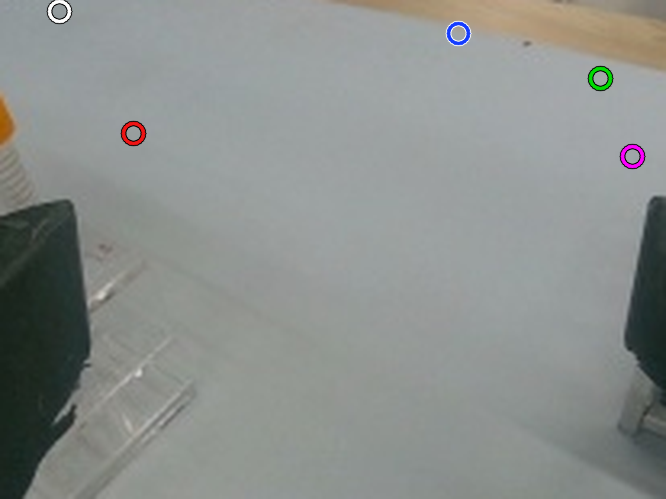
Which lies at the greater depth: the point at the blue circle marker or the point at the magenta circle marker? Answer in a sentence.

Given the point at the blue circle marker and the point at the magenta circle marker, the farther one from the lens is the point at the blue circle marker.

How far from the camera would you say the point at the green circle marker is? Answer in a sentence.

From the viewpoint of this photo, the point at the green circle marker is 0.393 m away.

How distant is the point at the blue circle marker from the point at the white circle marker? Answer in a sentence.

The segment joining the point at the white circle marker and the point at the blue circle marker has a length of 0.303 m.

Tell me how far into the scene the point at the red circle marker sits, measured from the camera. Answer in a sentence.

Along the camera's viewing axis, the point at the red circle marker is 0.395 m out.

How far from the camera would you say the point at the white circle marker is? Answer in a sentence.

The camera is separated from the point at the white circle marker by 0.525 m.

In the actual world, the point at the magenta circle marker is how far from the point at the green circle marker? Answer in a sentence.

The actual distance between the point at the magenta circle marker and the point at the green circle marker is close to 0.071 m.

